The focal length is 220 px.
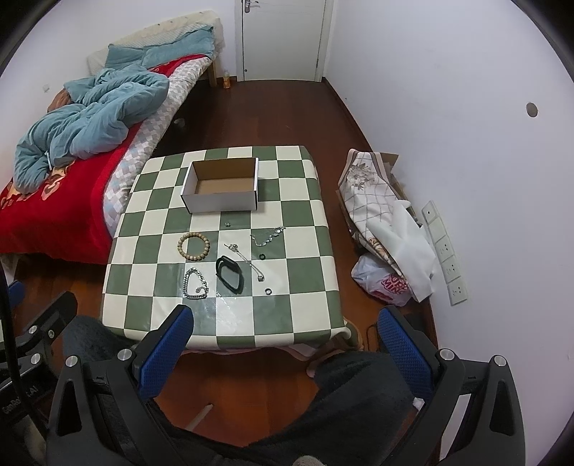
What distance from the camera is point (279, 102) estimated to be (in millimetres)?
1696

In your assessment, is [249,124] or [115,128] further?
[249,124]

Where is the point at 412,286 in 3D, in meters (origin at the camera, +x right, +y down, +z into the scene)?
(0.467, 0.157, 0.706)

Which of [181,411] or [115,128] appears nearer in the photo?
[115,128]

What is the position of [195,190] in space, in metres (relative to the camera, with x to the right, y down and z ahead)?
(-0.247, -0.145, 0.563)

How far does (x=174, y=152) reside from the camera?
1306 mm

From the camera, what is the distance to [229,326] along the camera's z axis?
408 millimetres

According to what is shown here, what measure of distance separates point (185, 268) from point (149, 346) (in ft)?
1.405

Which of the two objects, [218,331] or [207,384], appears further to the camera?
[207,384]

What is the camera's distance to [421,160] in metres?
0.819

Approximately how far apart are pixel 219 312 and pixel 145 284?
0.195 metres

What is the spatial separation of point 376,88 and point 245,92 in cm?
131.4

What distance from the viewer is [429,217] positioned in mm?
815

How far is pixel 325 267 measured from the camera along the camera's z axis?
1.580 ft

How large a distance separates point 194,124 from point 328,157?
108.6 centimetres

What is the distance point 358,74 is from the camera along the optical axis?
4.064 feet

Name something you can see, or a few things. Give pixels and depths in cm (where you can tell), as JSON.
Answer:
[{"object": "green-and-cream checkered table", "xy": [150, 258], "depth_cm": 46.3}, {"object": "empty open white cardboard box", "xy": [222, 186], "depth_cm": 57.6}, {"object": "wooden bead bracelet", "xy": [193, 245]}, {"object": "black band", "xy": [229, 275]}, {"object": "silver chain bracelet", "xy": [195, 284]}]

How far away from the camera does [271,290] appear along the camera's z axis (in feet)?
1.467
